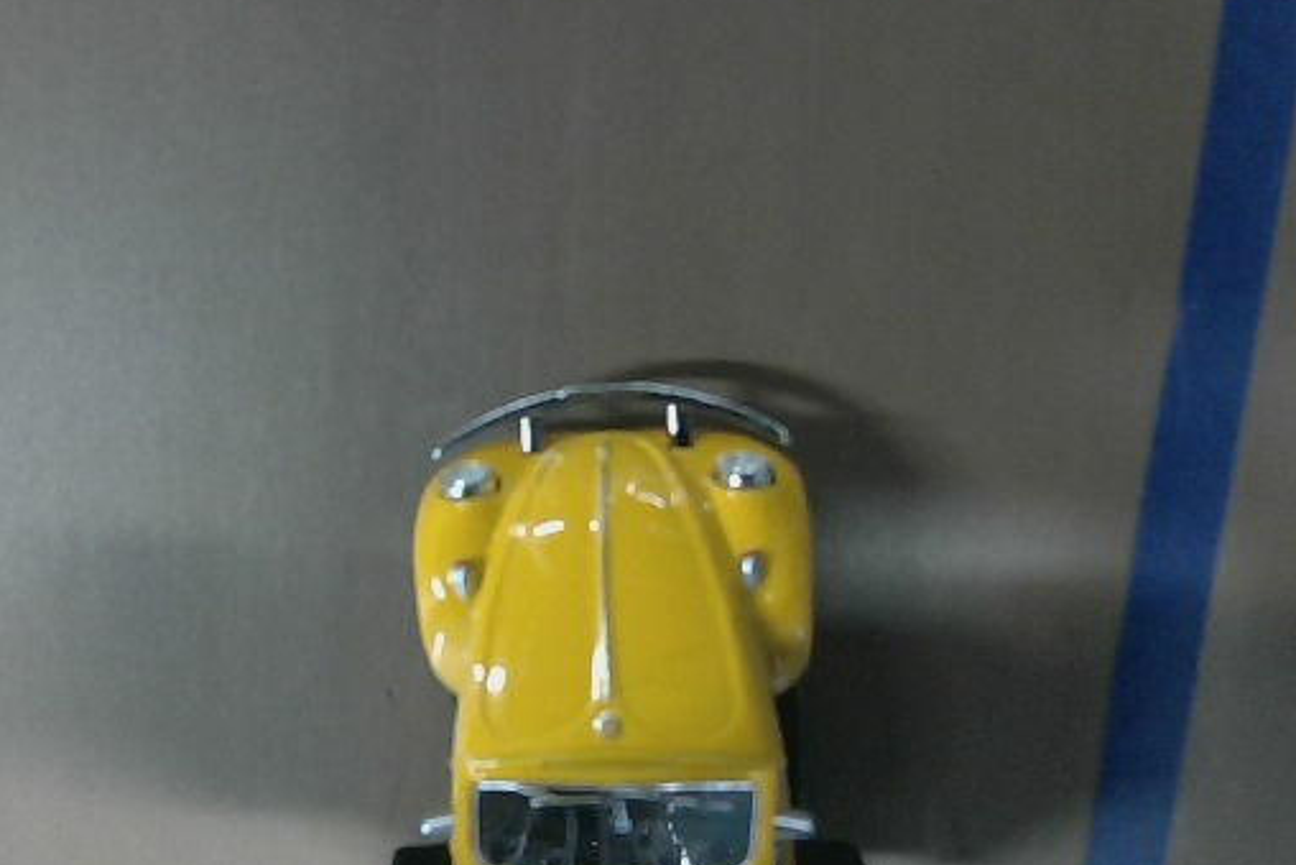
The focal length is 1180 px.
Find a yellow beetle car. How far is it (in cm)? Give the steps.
Pixel: (611, 562)
Edges: (452, 743), (781, 743)
Size in the image = 781 - 452 = 329 px
Physical size ~ 3.5 cm
Distance = focal length * physical size / size in the image = 1180 * 3.5 / 329 = 12.6 cm
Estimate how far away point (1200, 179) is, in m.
0.145
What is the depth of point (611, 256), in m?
0.156
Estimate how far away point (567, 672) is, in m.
0.127
